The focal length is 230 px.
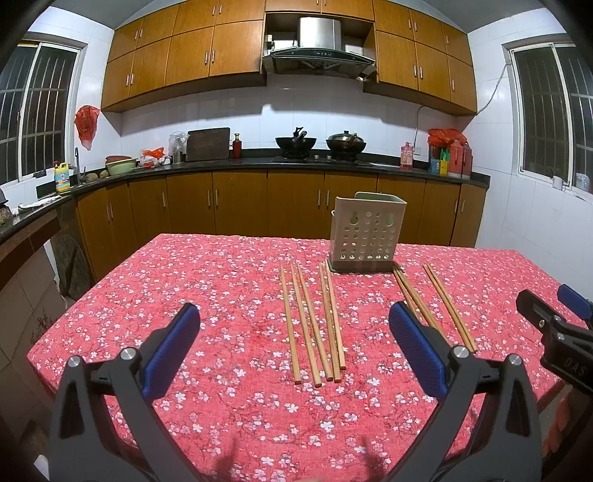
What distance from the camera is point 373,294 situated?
35.5cm

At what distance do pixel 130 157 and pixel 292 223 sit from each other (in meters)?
1.81

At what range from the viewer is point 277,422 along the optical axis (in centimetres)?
15.9

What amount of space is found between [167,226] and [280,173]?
93.8 cm

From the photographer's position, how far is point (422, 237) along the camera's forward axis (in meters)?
1.63

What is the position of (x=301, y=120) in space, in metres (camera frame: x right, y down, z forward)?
(0.054, -1.064, 1.794)

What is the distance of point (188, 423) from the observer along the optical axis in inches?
5.60

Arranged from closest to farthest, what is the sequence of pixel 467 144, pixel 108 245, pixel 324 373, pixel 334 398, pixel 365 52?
pixel 334 398, pixel 324 373, pixel 108 245, pixel 365 52, pixel 467 144

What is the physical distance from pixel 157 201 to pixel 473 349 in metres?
1.84

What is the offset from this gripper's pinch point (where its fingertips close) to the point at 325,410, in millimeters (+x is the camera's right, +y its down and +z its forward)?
(28, 126, 42)

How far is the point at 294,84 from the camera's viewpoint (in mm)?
1671

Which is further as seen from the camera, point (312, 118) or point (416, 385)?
point (312, 118)

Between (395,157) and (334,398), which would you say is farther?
(395,157)

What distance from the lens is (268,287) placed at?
1.213 ft

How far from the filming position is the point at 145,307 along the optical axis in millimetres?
288

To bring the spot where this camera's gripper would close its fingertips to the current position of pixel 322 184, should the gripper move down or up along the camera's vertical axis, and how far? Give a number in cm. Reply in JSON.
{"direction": "up", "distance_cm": 41.2}

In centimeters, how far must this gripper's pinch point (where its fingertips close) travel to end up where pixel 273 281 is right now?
26.4

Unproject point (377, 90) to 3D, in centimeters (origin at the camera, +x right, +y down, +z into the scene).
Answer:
(72.4, -133.3, 159.1)

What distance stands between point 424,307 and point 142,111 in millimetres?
2648

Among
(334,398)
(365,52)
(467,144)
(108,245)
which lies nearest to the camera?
(334,398)

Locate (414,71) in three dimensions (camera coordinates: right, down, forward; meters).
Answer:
(0.980, -1.408, 1.296)

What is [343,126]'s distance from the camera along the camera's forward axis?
1.82 m

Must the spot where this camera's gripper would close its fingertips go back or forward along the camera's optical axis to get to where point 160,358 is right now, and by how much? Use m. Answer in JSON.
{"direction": "back", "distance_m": 0.064}

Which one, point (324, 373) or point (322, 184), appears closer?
point (324, 373)

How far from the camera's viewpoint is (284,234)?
1.60 meters

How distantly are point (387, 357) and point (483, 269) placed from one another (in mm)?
420

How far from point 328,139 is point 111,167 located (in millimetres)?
1974
